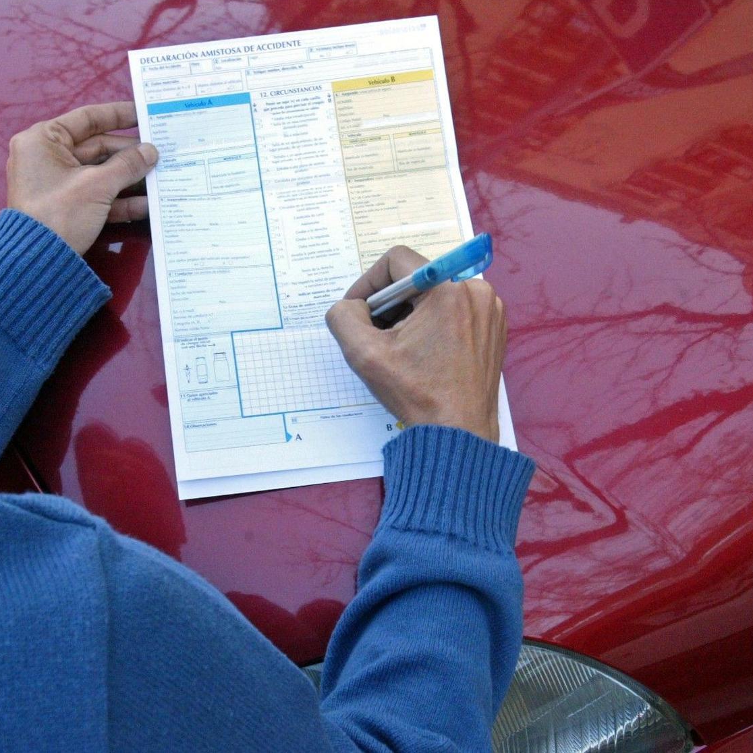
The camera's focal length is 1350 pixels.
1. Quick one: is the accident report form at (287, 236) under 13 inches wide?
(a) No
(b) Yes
(b) Yes
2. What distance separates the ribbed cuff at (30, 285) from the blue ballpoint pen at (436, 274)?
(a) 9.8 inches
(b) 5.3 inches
(a) 9.8 inches
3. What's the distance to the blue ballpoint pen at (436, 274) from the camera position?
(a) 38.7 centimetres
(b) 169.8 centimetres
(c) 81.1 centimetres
(c) 81.1 centimetres
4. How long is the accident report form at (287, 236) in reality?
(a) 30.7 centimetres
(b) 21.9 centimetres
(a) 30.7 centimetres
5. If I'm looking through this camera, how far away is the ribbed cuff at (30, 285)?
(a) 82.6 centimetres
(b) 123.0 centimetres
(a) 82.6 centimetres
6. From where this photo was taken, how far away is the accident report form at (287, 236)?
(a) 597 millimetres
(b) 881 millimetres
(b) 881 millimetres
